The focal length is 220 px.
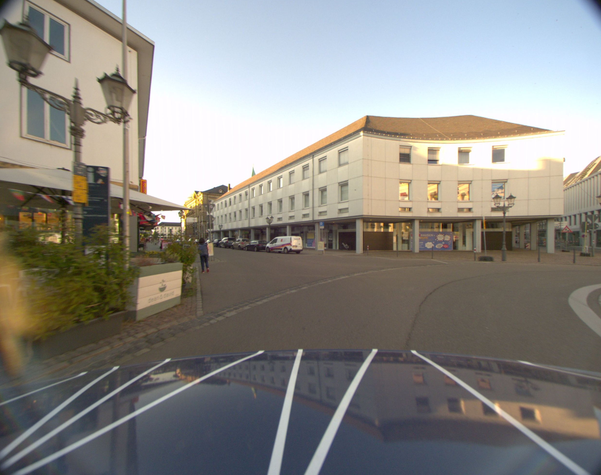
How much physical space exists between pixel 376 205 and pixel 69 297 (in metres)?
21.5

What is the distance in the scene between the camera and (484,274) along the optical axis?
953 centimetres

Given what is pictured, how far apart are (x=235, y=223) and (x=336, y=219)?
31052 mm

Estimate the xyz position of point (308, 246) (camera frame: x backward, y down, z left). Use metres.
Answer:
(-32.46, 1.27, -1.30)

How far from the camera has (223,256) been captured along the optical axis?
20.8m

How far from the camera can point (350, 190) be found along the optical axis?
2204cm

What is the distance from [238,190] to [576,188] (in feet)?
236

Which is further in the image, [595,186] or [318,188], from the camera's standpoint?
[595,186]

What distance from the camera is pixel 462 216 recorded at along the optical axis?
22.5m

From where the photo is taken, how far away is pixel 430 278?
870 centimetres

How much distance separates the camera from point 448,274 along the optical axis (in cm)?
972

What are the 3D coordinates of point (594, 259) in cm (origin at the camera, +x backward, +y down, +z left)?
(-1711, 172, -2298)

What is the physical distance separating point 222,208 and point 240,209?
12.4 meters

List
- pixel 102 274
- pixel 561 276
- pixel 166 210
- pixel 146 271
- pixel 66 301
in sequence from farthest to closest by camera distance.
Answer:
1. pixel 561 276
2. pixel 166 210
3. pixel 146 271
4. pixel 102 274
5. pixel 66 301

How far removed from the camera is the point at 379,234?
24941mm

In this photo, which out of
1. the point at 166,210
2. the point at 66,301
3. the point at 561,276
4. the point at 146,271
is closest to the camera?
the point at 66,301

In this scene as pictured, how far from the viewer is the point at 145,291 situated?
4162 mm

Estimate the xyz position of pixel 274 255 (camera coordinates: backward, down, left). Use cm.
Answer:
(-2010, 167, 237)

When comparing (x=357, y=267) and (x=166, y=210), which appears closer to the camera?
(x=166, y=210)

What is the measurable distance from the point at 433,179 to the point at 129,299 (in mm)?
25901

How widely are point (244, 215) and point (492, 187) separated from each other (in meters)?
37.9

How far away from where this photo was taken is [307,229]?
42.0 metres

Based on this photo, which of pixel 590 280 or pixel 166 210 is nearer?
pixel 166 210
